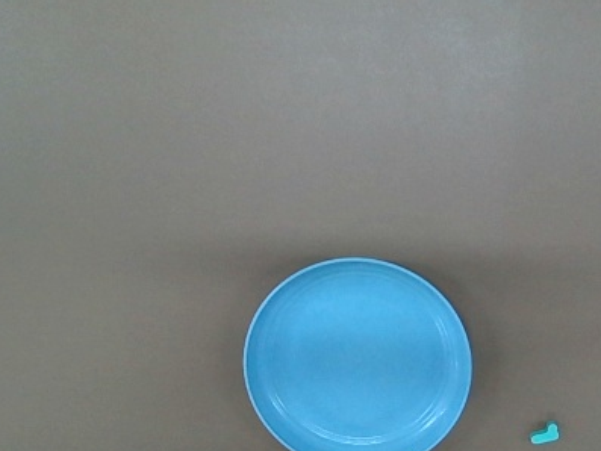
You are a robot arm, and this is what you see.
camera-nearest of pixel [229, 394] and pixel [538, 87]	pixel [538, 87]
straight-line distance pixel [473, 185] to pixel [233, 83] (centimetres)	22
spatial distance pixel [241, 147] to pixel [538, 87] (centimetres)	25
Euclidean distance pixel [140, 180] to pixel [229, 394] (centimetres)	21
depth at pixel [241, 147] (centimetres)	51
